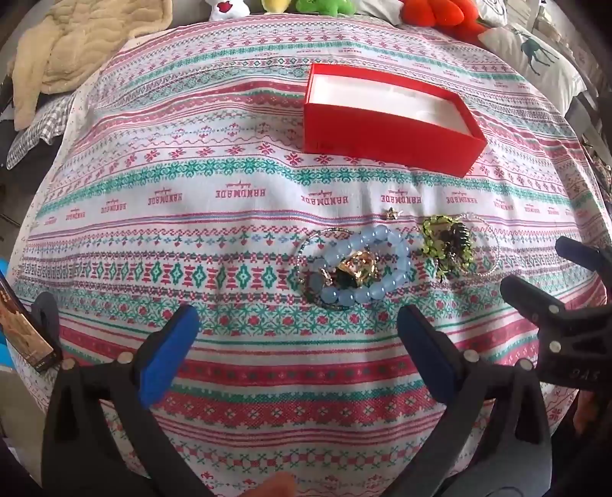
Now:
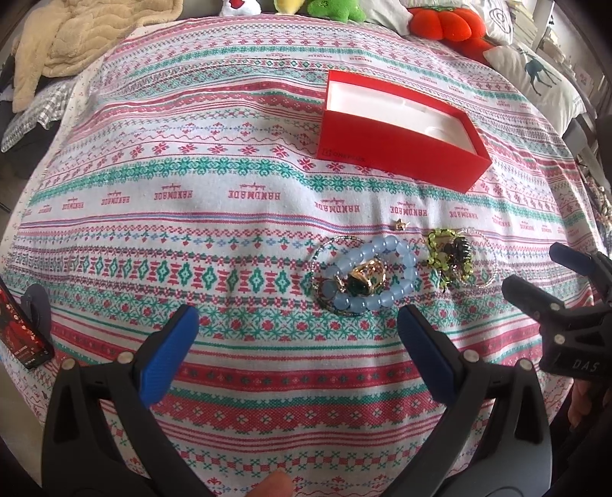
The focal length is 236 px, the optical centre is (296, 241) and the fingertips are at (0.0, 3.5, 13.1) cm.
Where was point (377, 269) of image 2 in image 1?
[368, 260]
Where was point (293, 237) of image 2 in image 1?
[279, 232]
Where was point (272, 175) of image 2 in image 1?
[257, 172]
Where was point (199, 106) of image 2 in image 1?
[189, 111]
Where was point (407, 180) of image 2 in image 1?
[400, 168]
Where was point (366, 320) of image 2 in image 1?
[356, 313]
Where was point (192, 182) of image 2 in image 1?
[181, 185]
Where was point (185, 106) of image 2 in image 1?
[176, 112]
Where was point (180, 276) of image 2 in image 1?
[172, 275]
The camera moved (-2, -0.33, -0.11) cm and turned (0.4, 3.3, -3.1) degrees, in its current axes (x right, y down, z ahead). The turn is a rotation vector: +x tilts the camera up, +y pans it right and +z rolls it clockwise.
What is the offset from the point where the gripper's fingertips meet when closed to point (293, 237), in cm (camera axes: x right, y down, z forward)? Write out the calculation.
In image 1: (279, 232)
Lens distortion: small
With the camera's turn undone = (279, 232) rotated by (-0.4, -3.3, 3.1) degrees = (266, 232)
Parallax in x = 266 - 293 = -27 px
Pixels from centre = 266 - 296 = -30 px
Depth = (focal length × move right - pixels from centre × move ahead) / parallax = (236 × (-2) - (-30) × (-0.11)) / (-27) = (-472 - 3.3) / (-27) = -475.3 / (-27) = 17.6 cm
Right of the camera = (x - centre x) × depth / focal length = (293 - 296) × 17.6 / 236 = -0.2 cm
Down from the camera = (y - centre y) × depth / focal length = (237 - 241) × 17.6 / 236 = -0.3 cm
From the fingertips = (right, down, depth) - fingertips = (-0.2, -0.3, 17.6) - (0.0, 3.5, 13.1) = (-0.2, -3.8, 4.5) cm
Between the fingers? no
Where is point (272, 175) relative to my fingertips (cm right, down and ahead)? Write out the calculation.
In image 1: (257, 172)
Lens distortion: small
With the camera's turn undone = (257, 172) rotated by (-0.4, -3.3, 3.1) degrees = (247, 171)
Parallax in x = 247 - 272 = -25 px
Pixels from centre = 247 - 296 = -49 px
Depth = (focal length × move right - pixels from centre × move ahead) / parallax = (236 × (-2) - (-49) × (-0.11)) / (-25) = (-472 - 5.39) / (-25) = -477.39 / (-25) = 19.1 cm
Right of the camera ≈ -1.9 cm
Down from the camera ≈ -5.5 cm
From the fingertips = (right, down, depth) - fingertips = (-1.9, -5.5, 19.1) - (0.0, 3.5, 13.1) = (-1.9, -9.0, 6.0) cm
Between the fingers? no
